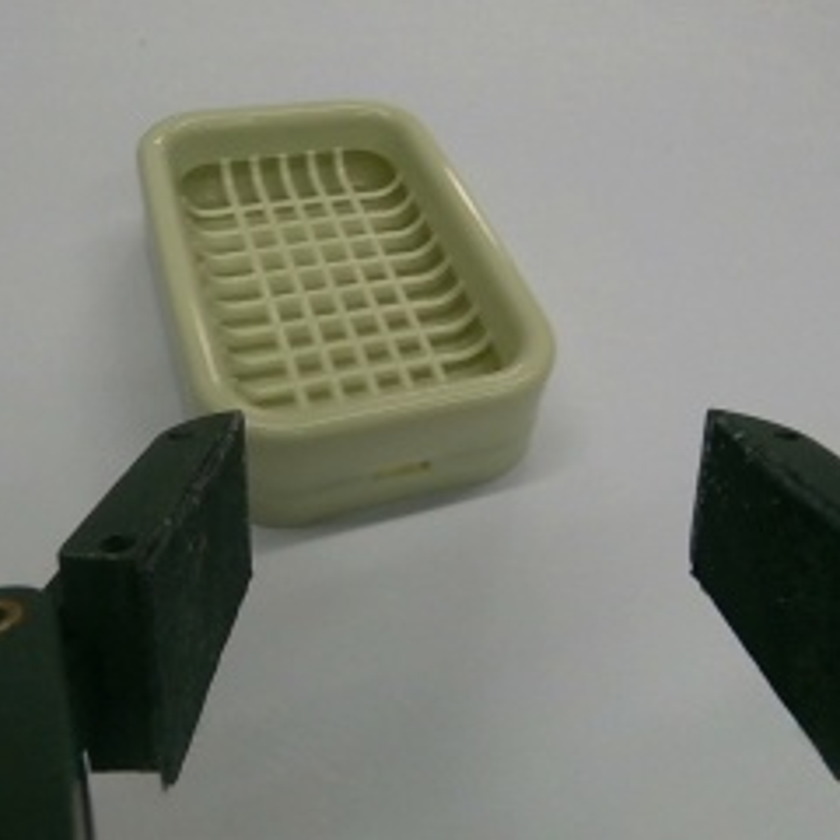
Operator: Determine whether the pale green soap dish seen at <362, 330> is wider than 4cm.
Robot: yes
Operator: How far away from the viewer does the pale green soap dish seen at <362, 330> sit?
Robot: approximately 7.8in
